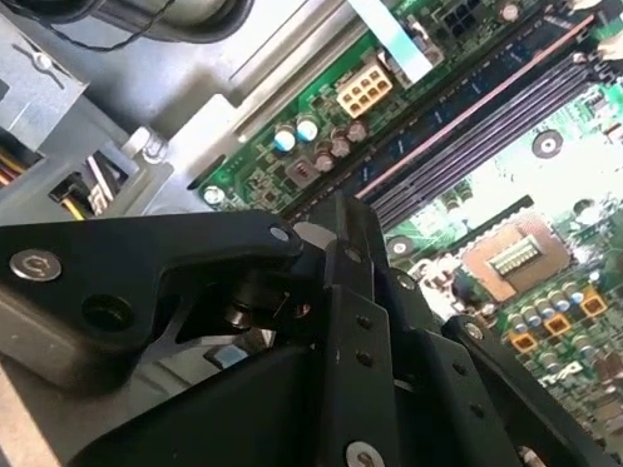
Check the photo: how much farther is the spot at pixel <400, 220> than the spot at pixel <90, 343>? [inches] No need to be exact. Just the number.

6

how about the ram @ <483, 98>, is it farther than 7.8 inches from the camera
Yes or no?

no

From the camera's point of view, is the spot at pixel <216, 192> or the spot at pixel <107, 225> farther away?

spot at pixel <216, 192>

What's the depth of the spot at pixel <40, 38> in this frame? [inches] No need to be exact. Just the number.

6

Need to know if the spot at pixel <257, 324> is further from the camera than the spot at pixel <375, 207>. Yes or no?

no

